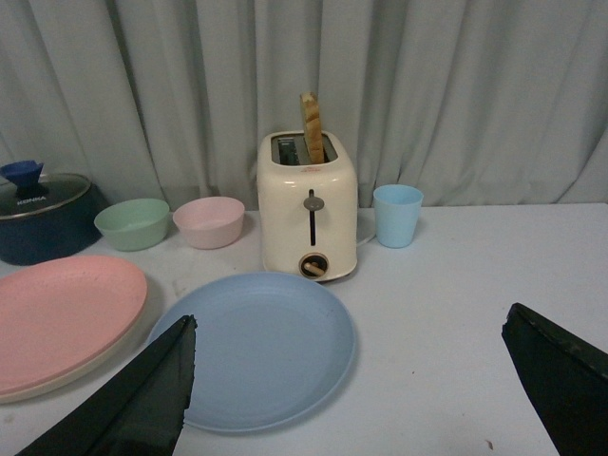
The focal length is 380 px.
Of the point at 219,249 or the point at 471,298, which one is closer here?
the point at 471,298

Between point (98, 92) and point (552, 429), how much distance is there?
2.194ft

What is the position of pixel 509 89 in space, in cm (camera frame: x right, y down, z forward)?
(32.1, -22.4, 58.7)

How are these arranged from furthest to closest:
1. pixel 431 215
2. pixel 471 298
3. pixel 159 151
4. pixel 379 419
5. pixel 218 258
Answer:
pixel 431 215 → pixel 159 151 → pixel 218 258 → pixel 471 298 → pixel 379 419

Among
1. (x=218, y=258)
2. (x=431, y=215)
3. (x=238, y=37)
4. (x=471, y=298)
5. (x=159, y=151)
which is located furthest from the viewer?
(x=431, y=215)

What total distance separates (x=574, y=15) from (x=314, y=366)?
599mm

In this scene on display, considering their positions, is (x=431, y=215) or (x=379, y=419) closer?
(x=379, y=419)

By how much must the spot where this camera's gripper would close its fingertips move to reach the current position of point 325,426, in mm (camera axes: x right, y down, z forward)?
(12, 157, 248)

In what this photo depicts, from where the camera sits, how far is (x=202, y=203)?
67.3cm

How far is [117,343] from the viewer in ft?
1.342

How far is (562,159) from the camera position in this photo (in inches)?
26.19

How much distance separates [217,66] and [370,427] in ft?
1.678

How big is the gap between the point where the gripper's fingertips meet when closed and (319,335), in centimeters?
35.4

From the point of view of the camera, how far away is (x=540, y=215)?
0.693 m

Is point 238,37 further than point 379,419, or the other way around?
point 238,37

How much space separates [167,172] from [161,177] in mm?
18

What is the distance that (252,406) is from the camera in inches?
14.31

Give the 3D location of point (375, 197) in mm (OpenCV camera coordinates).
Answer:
(111, -55, 589)

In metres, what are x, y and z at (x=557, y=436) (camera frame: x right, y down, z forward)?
(0.056, 0.045, 0.083)

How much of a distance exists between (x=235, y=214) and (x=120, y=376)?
599 millimetres

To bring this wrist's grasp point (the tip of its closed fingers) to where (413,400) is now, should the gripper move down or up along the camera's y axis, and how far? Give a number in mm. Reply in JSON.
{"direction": "down", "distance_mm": 143}

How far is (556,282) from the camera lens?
0.526 metres

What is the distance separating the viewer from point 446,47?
54.2 cm

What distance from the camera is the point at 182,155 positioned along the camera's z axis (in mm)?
651

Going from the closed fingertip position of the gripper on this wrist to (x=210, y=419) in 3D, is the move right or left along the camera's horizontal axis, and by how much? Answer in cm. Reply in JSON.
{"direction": "left", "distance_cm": 9.4}

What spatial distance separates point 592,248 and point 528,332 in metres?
0.648

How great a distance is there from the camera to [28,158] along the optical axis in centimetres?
64.4
